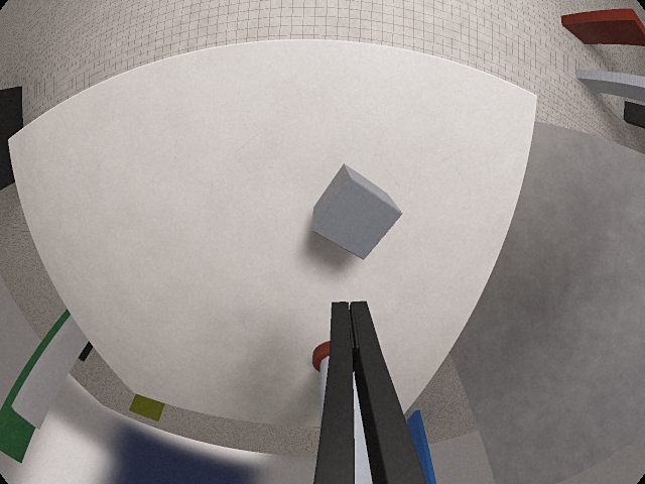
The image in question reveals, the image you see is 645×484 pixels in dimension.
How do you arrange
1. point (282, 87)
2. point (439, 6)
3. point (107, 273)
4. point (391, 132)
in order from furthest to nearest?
point (439, 6)
point (107, 273)
point (391, 132)
point (282, 87)

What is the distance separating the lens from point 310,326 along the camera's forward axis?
13.88 inches

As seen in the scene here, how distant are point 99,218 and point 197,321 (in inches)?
8.90

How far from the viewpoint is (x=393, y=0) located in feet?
1.768

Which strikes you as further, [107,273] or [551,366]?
[551,366]

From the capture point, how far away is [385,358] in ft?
1.321

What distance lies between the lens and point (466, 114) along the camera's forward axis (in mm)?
208

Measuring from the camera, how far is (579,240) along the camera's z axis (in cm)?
31.4

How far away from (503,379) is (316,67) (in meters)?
0.827

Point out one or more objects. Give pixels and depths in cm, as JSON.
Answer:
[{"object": "block", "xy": [354, 213], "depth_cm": 20.4}]

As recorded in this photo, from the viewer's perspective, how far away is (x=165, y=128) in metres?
0.210

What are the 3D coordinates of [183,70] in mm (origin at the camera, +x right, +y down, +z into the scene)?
(-141, -175, 181)

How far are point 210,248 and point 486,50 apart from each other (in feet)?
3.679

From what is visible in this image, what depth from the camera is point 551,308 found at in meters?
0.382

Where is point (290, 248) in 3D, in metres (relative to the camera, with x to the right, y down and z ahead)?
(-0.037, 0.008, 0.286)

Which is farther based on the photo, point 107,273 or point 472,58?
point 472,58

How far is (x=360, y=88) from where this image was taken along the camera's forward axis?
201 mm

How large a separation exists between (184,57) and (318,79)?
14.3 cm
